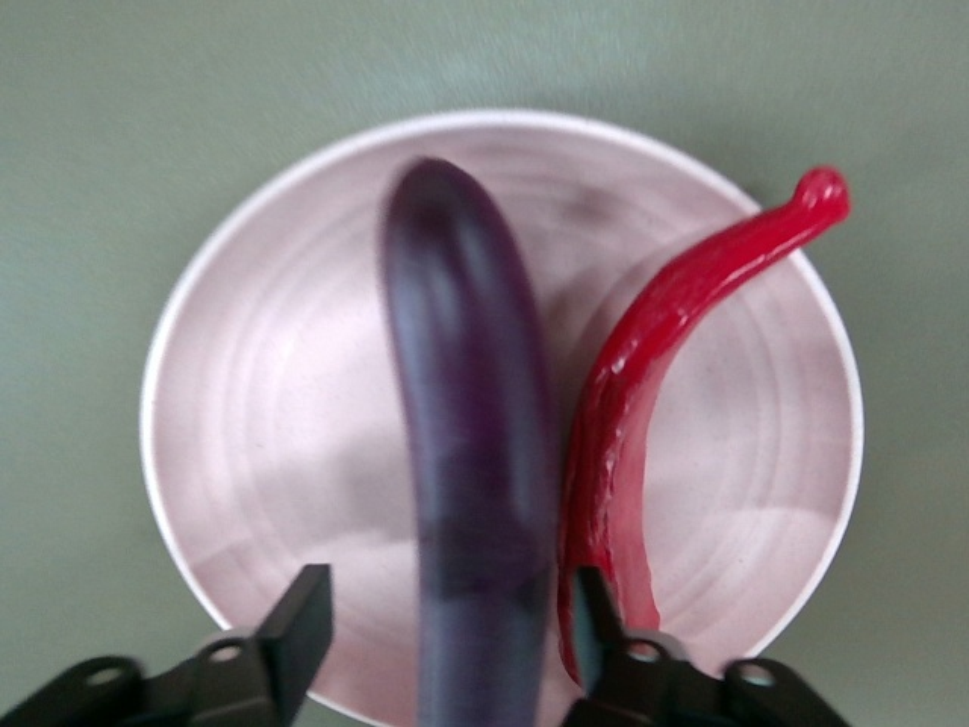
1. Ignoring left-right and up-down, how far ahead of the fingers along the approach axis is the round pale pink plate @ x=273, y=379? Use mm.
11mm
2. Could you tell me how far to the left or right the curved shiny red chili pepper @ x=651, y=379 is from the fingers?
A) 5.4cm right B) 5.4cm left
A)
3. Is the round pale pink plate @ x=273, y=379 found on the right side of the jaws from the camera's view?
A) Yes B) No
B)
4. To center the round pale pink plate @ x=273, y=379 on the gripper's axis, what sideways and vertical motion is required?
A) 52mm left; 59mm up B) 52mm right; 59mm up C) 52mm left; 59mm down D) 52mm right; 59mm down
A)
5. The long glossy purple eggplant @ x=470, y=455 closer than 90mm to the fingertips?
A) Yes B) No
A)
